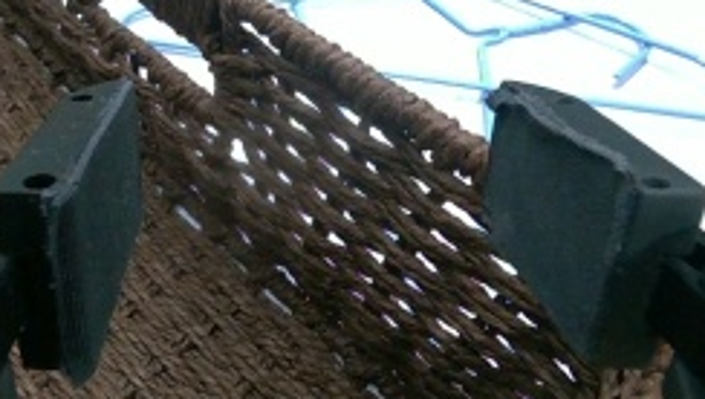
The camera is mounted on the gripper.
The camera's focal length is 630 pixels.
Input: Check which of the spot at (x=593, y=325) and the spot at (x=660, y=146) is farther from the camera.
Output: The spot at (x=660, y=146) is farther.
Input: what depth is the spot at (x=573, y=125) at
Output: 99 millimeters, roughly.
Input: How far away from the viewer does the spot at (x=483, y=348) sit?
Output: 185 millimeters.
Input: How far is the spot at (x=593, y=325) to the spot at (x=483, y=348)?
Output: Straight line: 98 millimeters.
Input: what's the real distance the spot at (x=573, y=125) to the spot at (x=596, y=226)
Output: I get 18 millimeters.
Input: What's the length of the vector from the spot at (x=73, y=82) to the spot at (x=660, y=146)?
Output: Straight line: 291 millimeters.
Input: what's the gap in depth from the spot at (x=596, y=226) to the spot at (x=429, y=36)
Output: by 271 millimeters
